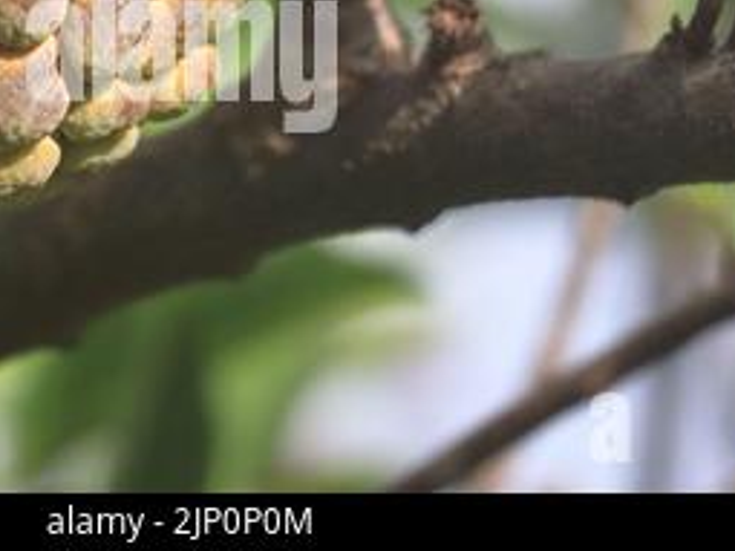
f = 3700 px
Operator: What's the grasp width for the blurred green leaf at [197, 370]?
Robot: Something like 42 millimeters.
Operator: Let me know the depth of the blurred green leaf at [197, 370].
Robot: It's roughly 708 millimeters from the lens.
